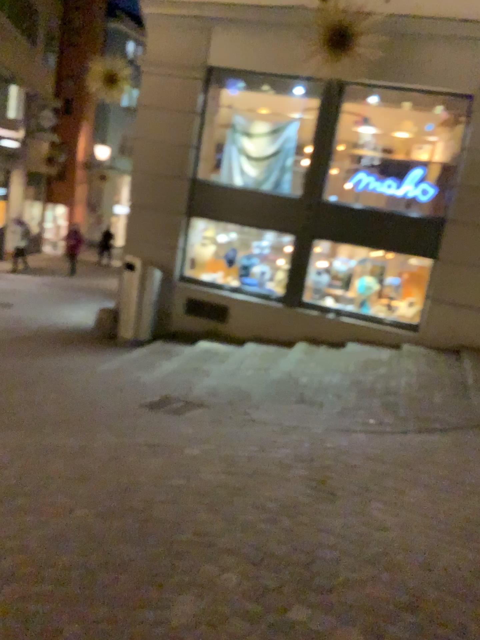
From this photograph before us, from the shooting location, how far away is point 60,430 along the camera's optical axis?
369 centimetres

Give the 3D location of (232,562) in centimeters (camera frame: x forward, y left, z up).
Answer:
(229, 3, -106)

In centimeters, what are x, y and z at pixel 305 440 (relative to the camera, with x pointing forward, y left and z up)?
(387, -47, -91)

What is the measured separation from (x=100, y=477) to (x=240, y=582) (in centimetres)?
115

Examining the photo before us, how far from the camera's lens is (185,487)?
9.71 feet

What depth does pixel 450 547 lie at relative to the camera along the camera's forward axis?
253 cm

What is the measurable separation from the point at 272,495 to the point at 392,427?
1.61 metres

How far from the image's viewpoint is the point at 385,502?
2938mm

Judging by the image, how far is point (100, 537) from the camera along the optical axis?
2393mm

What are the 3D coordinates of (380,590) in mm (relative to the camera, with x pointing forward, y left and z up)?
(2164, -563, -1107)

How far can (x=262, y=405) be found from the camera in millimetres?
4656

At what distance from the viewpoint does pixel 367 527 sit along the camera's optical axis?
8.69 feet

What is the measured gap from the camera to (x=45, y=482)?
114 inches

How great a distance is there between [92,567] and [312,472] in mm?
1522

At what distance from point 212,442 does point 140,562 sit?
1.50 meters

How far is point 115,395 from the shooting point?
15.2 ft
